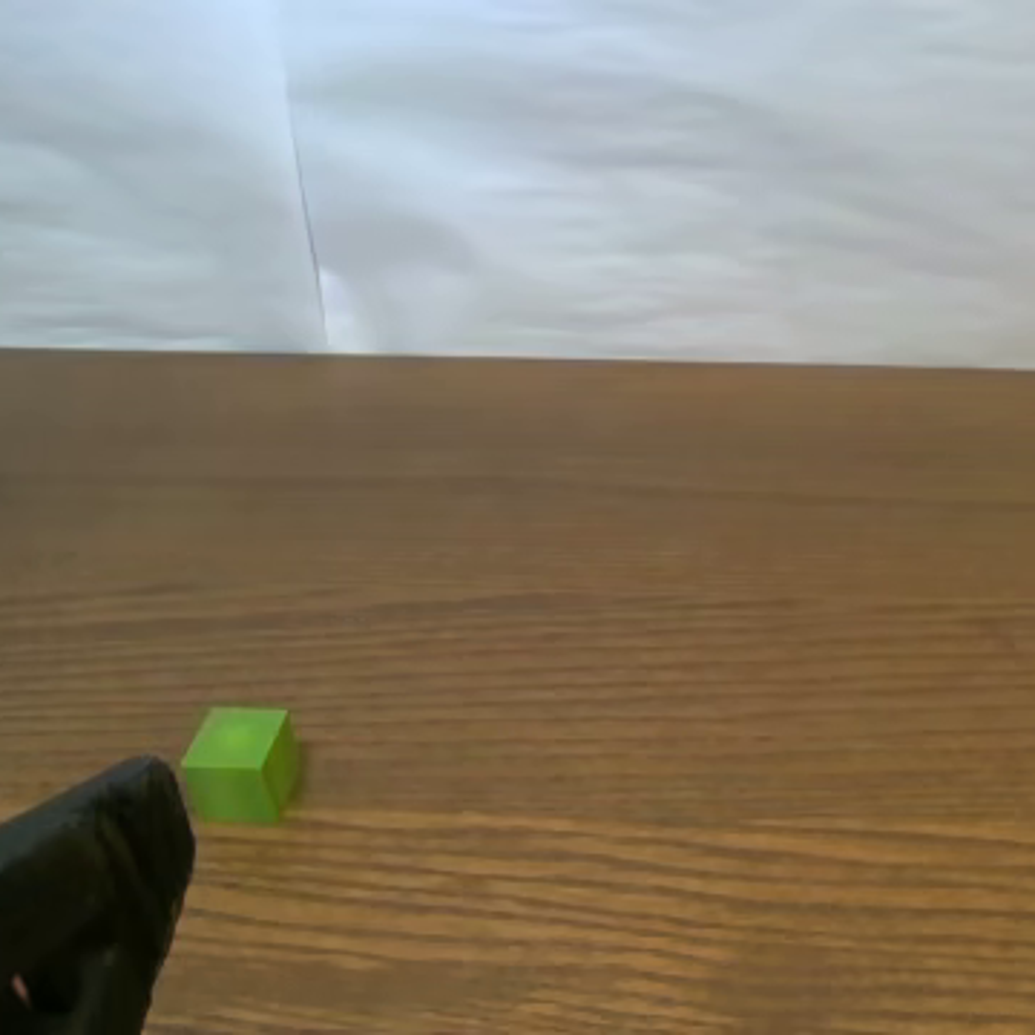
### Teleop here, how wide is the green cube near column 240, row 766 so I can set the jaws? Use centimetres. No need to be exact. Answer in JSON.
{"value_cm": 4}

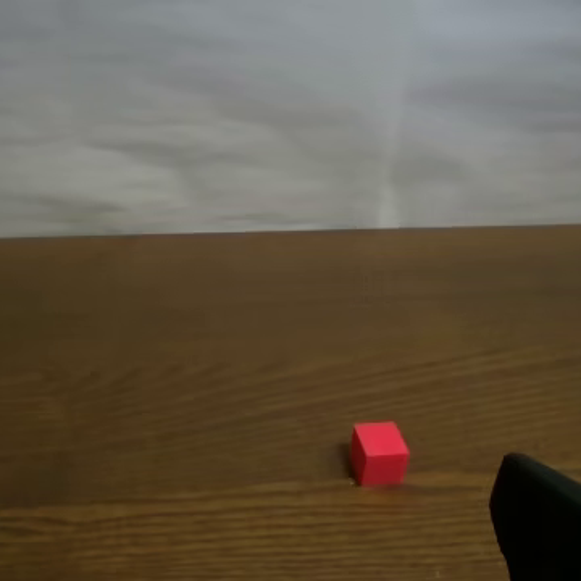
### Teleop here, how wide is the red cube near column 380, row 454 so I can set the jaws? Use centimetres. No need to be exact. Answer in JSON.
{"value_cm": 3}

